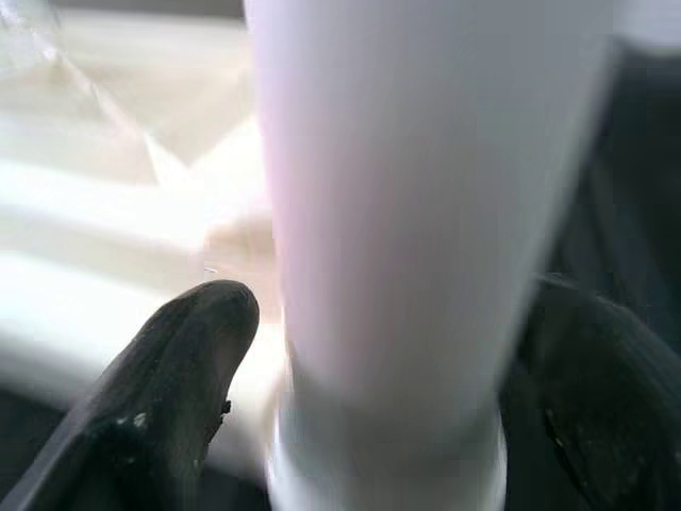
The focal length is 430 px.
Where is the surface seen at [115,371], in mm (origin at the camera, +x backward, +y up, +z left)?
(-65, -18, 34)

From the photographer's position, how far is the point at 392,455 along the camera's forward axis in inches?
2.86

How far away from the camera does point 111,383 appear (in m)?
0.062

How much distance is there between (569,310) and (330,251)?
43mm

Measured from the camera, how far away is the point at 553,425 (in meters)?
0.075

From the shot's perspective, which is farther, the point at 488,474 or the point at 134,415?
the point at 488,474

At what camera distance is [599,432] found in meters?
0.066

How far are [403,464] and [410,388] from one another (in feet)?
0.058

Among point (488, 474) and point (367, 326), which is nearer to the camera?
point (367, 326)

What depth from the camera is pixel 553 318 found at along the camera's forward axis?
74 millimetres

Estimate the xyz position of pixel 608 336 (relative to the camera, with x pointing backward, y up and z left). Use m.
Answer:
(-0.066, -0.013, -0.041)

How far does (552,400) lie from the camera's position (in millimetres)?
75

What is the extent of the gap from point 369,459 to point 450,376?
22mm

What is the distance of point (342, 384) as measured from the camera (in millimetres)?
67

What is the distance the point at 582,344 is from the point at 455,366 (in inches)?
0.86

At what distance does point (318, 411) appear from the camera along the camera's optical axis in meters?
0.075

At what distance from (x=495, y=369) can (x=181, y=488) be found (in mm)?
52

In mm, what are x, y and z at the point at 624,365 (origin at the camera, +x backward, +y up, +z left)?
(-63, -17, -42)

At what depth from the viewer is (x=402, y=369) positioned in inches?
2.49

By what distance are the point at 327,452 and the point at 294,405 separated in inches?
0.43
